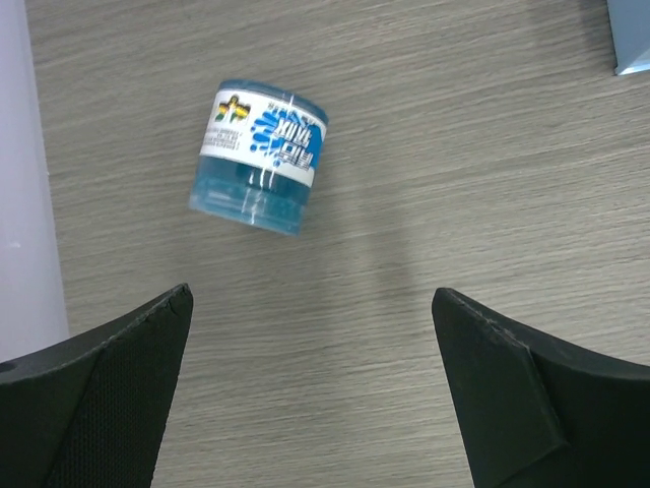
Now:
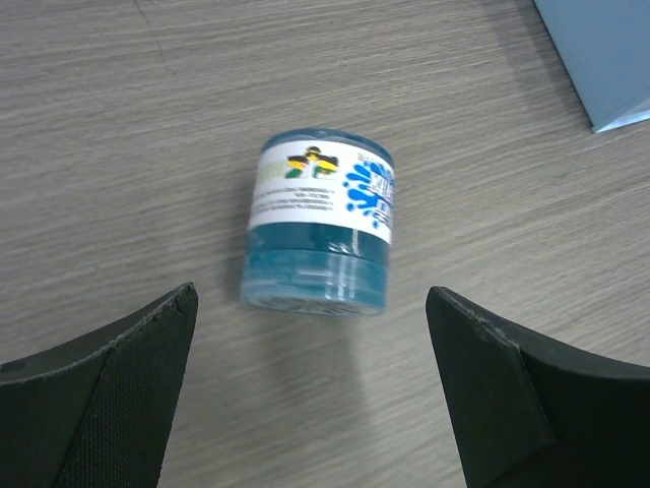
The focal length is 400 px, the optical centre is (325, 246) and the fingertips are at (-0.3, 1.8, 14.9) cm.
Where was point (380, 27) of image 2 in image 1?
out of view
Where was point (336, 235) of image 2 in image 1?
[240, 170]
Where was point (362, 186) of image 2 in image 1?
[266, 131]
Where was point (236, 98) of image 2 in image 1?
[234, 38]
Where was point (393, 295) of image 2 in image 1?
[336, 223]
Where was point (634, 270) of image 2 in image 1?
[612, 237]
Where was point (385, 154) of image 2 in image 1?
[305, 102]
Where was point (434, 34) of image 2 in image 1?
out of view
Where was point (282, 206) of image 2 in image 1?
[209, 143]
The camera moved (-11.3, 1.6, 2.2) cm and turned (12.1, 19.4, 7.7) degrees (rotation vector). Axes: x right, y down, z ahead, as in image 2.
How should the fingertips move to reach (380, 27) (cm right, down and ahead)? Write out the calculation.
Same point in image 1: out of view, so can't triangulate
Estimated depth ≈ 25.8 cm
Right of the camera = (x - centre x) * depth / focal length = (380 - 325) * 25.8 / 400 = 3.5 cm
Down from the camera = (y - centre y) * depth / focal length = (27 - 246) * 25.8 / 400 = -14.1 cm
From the fingertips = (right, down, depth) - fingertips = (3.5, -14.1, 25.8) - (-0.3, 1.8, 14.9) = (3.8, -15.9, 10.9) cm
Would the fingertips close on that exact spot? no
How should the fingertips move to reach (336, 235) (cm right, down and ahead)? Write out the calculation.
Same point in image 1: (240, 170)
Lens distortion: small
Without the rotation = (240, 170) rotated by (-12.1, -19.4, -7.7) degrees = (78, 275)
Shift in x = 78 - 336 = -258 px
Pixels from centre = 78 - 325 = -247 px
Depth = (focal length * move right - pixels from centre * move ahead) / shift = (400 * (-11.3) - (-247) * 2.2) / (-258) = (-4520 - (-543.4)) / (-258) = -3976.6 / (-258) = 15.4 cm
Right of the camera = (x - centre x) * depth / focal length = (336 - 325) * 15.4 / 400 = 0.4 cm
Down from the camera = (y - centre y) * depth / focal length = (235 - 246) * 15.4 / 400 = -0.4 cm
From the fingertips = (right, down, depth) - fingertips = (0.4, -0.4, 15.4) - (-0.3, 1.8, 14.9) = (0.7, -2.2, 0.5) cm
Would the fingertips close on that exact spot? no
